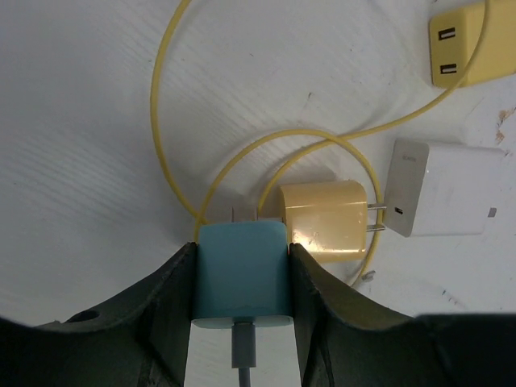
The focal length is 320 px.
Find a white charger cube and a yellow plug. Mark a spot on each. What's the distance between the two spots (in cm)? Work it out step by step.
White charger cube: at (441, 187), depth ≈ 17.5 cm
Yellow plug: at (325, 214), depth ≈ 16.0 cm
Difference in the image plane ≈ 7.0 cm
Depth difference = 17.5 - 16.0 = 1.5 cm
Distance = √(difference in the image plane² + depth difference²) = √(7.0² + 1.5²) = 7.2 cm
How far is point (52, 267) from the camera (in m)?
0.16
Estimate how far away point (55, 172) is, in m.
0.15
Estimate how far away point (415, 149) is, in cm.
17.5
